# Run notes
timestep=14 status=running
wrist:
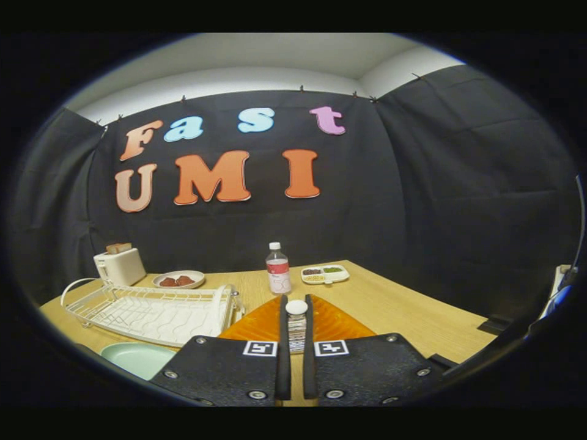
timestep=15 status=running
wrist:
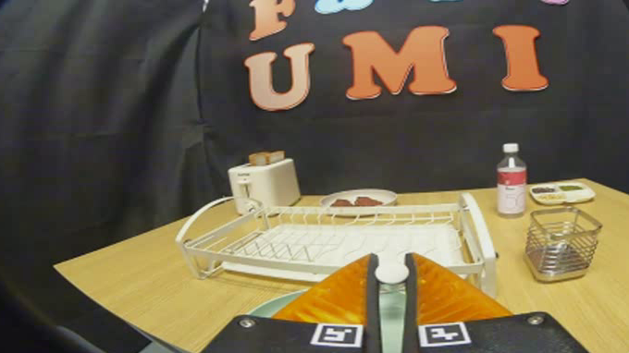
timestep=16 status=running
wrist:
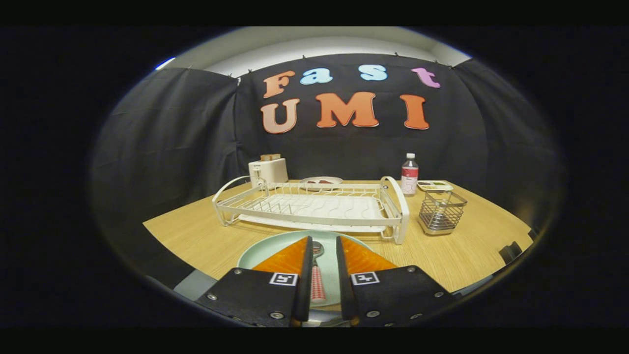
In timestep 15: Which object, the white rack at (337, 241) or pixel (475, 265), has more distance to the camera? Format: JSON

{"estimate": "white rack at (337, 241)"}

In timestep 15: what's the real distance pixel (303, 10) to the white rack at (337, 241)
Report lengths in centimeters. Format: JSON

{"estimate_cm": 88.5}

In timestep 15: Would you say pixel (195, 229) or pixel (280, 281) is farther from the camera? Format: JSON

{"estimate": "pixel (195, 229)"}

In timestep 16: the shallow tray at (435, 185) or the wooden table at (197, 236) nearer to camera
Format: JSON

{"estimate": "wooden table"}

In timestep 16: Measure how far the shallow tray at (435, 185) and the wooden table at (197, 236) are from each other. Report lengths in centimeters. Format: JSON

{"estimate_cm": 91.2}

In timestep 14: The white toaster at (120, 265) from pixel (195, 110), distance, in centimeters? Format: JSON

{"estimate_cm": 85.8}

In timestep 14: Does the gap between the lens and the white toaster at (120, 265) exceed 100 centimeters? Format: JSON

{"estimate": false}

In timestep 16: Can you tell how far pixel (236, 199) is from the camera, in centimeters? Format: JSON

{"estimate_cm": 43.0}

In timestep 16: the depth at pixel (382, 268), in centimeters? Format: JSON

{"estimate_cm": 8.4}

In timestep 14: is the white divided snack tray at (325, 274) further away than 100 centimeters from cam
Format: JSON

{"estimate": false}

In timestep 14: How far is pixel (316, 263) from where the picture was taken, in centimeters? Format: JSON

{"estimate_cm": 86.4}

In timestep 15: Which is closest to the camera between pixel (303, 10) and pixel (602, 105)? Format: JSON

{"estimate": "pixel (602, 105)"}

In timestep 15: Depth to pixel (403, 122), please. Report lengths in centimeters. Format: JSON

{"estimate_cm": 86.5}

